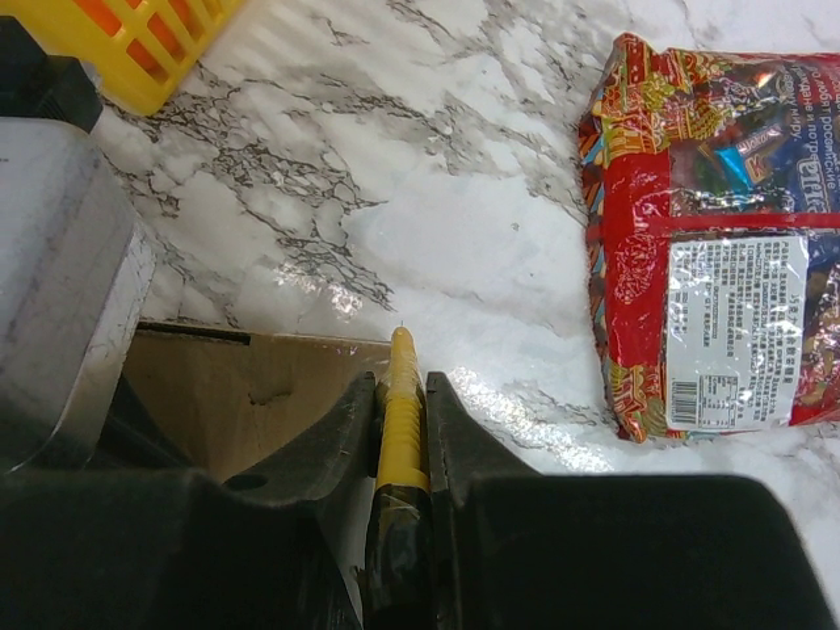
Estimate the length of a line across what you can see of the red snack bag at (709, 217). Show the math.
Real size: about 19.6 cm
Edges: (709, 53), (709, 432)
Size in pixels = 432 - 53 = 379 px
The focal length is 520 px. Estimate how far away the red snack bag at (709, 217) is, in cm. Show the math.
Depth = focal length * real size / size in pixels = 520 * 19.6 / 379 = 26.9 cm
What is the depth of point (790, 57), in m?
0.266
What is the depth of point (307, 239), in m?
0.275
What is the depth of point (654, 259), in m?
0.259
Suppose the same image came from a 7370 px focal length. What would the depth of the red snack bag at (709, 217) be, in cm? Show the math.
Depth = focal length * real size / size in pixels = 7370 * 19.6 / 379 = 381.1 cm
